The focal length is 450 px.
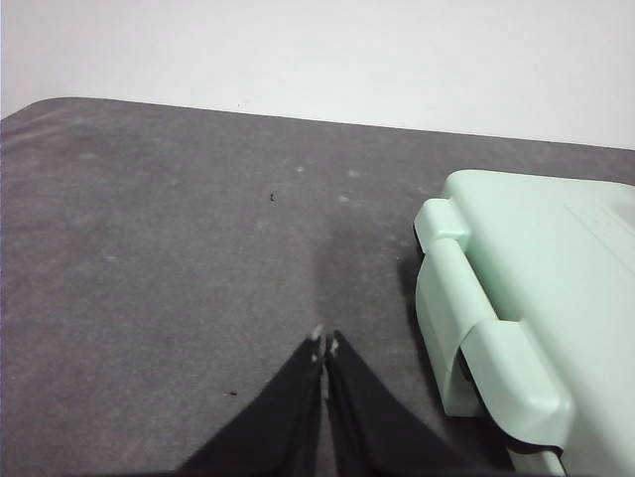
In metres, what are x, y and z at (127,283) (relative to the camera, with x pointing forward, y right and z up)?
(0.321, -0.140, -0.032)

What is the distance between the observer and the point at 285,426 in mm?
77

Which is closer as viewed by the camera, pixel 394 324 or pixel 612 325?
pixel 612 325

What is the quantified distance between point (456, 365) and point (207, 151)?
41.0 centimetres

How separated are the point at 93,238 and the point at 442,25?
53.2 centimetres

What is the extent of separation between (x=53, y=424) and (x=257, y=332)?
0.392 ft

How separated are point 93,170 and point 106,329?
0.791 feet

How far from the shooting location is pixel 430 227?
0.946 feet

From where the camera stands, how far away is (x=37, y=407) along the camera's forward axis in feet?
0.762

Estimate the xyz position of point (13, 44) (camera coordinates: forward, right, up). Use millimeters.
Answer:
(614, -426, 266)

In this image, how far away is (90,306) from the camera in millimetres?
297

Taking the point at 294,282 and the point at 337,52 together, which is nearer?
the point at 294,282

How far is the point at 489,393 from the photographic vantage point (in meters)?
0.188

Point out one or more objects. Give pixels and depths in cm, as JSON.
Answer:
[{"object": "grey table", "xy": [160, 279], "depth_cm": 32.8}]

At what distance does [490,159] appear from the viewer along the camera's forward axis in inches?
24.61

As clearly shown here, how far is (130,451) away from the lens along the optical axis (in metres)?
0.219

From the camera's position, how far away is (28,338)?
0.270 m
